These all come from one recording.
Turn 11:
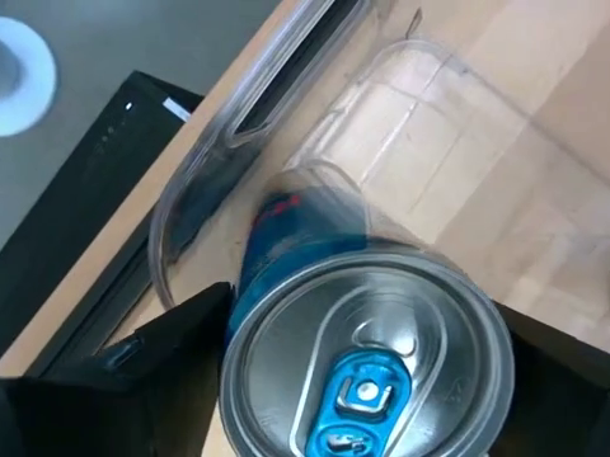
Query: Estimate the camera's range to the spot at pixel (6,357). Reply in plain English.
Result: Close to 19.8 centimeters.
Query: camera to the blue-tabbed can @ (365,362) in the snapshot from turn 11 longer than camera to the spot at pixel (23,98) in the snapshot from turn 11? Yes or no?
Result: No
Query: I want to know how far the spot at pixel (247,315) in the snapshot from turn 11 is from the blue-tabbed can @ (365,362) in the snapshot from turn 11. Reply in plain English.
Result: Estimated: 2.2 centimeters.
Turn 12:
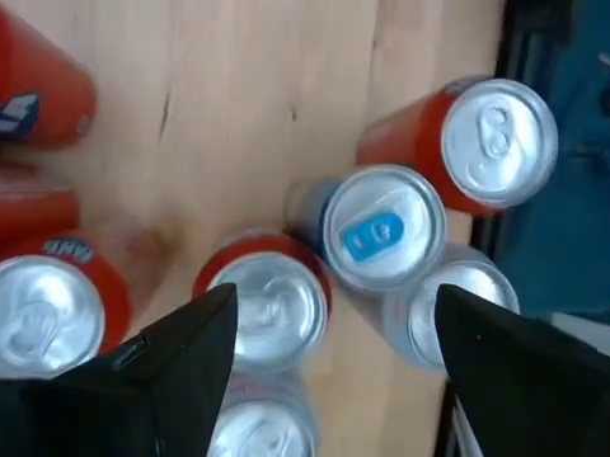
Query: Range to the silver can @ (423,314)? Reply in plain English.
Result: It's 18.6 centimeters away.
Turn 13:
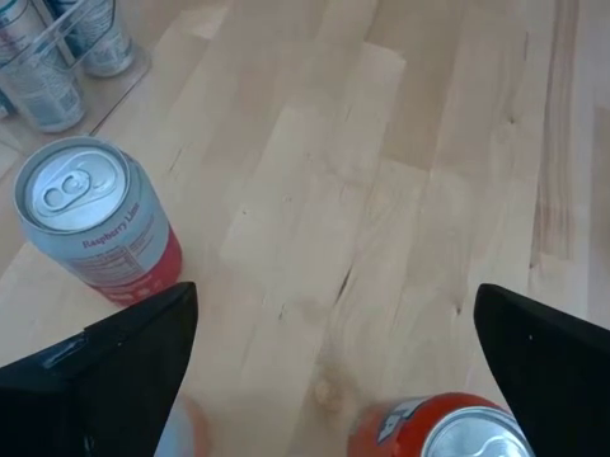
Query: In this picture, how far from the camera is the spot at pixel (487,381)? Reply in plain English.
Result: 29.7 centimeters.
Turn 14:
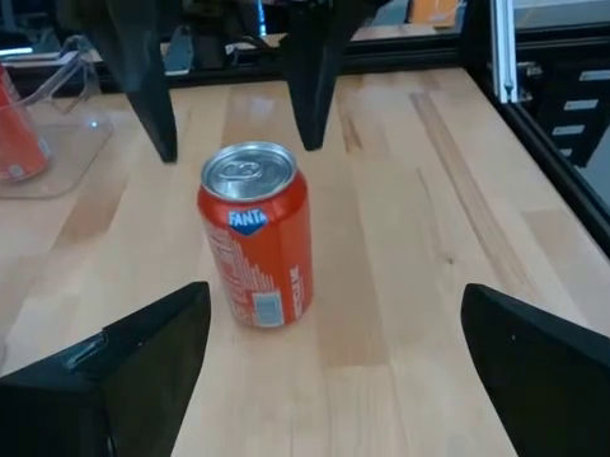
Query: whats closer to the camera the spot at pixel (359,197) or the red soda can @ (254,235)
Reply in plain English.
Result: I'd say the red soda can @ (254,235).
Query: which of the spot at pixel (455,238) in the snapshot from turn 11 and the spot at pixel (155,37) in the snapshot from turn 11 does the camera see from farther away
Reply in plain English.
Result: The spot at pixel (155,37) in the snapshot from turn 11 is more distant.
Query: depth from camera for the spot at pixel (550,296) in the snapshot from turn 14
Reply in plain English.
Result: 31.1 centimeters, roughly.
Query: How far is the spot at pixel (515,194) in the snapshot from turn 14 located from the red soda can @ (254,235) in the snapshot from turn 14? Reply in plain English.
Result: I get 28.3 centimeters.
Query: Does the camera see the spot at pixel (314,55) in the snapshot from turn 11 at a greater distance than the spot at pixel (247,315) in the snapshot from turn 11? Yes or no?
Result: Yes
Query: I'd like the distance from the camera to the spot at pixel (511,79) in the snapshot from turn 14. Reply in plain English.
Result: Roughly 51.1 centimeters.
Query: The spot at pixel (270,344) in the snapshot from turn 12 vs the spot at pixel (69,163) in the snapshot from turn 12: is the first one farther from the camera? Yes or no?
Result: No
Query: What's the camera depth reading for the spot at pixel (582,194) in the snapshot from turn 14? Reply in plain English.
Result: The depth is 38.9 centimeters.
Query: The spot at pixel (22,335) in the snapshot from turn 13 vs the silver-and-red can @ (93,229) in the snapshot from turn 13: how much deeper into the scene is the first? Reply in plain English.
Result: Depth difference is 8.5 centimeters.
